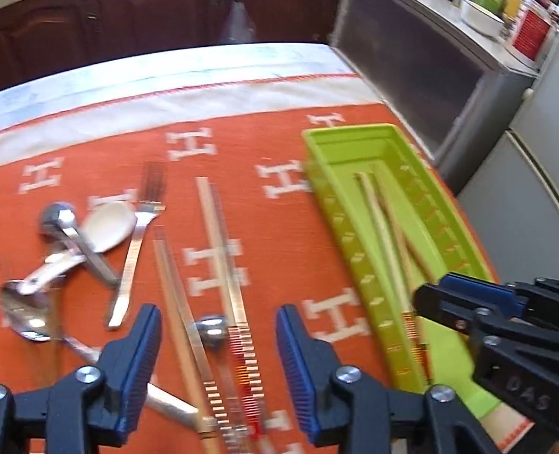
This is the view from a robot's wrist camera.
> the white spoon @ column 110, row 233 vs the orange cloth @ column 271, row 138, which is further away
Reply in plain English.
Looking at the white spoon @ column 110, row 233 and the orange cloth @ column 271, row 138, the one further back is the orange cloth.
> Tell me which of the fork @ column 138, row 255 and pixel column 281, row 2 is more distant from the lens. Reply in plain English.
Between the fork @ column 138, row 255 and pixel column 281, row 2, the greater distance from the camera belongs to pixel column 281, row 2.
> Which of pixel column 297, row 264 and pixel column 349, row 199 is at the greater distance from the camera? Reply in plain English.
Out of pixel column 297, row 264 and pixel column 349, row 199, the one further from the camera is pixel column 349, row 199.
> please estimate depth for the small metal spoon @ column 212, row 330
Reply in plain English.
Relative to the camera, the small metal spoon @ column 212, row 330 sits at a depth of 23.3 cm.
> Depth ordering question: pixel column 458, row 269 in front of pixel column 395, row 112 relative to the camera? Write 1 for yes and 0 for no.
1
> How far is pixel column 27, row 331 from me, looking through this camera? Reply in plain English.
Pixel column 27, row 331 appears at a camera distance of 19.0 cm.
